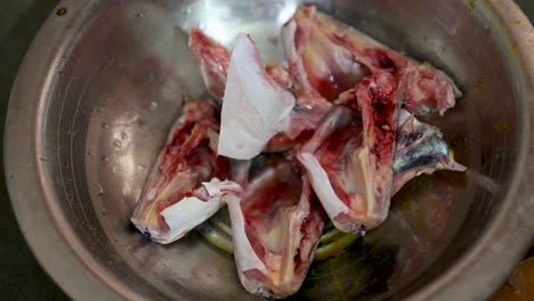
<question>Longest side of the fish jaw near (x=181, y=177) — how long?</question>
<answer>77 millimetres</answer>
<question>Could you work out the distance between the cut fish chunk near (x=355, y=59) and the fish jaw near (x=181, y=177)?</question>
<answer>115 millimetres</answer>
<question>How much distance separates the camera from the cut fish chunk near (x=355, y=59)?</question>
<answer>514 millimetres</answer>
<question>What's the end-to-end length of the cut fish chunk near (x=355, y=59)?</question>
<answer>102 millimetres</answer>
